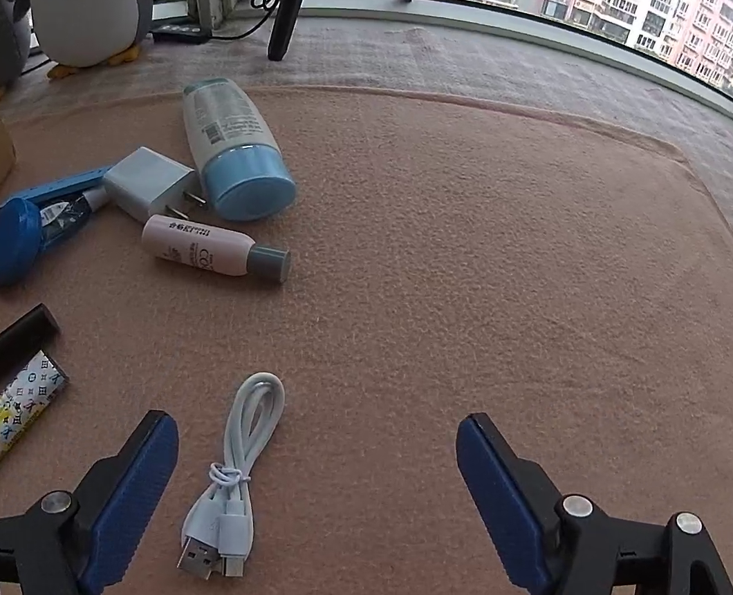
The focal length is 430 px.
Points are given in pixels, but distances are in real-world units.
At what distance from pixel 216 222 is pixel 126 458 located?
0.504 feet

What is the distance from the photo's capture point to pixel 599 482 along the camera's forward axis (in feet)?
0.502

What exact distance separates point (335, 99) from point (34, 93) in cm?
30.7

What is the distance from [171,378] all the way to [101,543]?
11.0 centimetres

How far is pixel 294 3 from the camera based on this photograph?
0.291 metres

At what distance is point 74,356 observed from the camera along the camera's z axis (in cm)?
15.8

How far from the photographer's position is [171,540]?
12.4 centimetres

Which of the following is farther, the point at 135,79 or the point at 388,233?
the point at 135,79

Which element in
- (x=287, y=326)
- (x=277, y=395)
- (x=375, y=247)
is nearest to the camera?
(x=277, y=395)

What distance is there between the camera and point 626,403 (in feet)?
0.573

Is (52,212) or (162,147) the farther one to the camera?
(162,147)

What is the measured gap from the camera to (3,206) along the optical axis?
0.555 ft

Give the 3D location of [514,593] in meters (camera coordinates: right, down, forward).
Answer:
(0.060, 0.111, 0.126)

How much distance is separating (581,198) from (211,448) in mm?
260

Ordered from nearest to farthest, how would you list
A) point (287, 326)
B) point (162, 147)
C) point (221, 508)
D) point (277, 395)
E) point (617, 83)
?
point (221, 508), point (277, 395), point (287, 326), point (162, 147), point (617, 83)

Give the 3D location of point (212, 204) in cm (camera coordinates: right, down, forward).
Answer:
(-7.3, -4.5, 19.3)

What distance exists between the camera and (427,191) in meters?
0.236

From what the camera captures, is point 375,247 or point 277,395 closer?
point 277,395

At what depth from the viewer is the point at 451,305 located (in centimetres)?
19.4

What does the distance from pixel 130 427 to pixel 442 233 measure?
17.4 centimetres

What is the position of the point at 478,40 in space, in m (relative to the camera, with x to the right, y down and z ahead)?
(0.131, -0.280, 0.396)

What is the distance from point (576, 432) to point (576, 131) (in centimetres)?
25.2

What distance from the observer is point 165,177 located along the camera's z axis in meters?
0.193
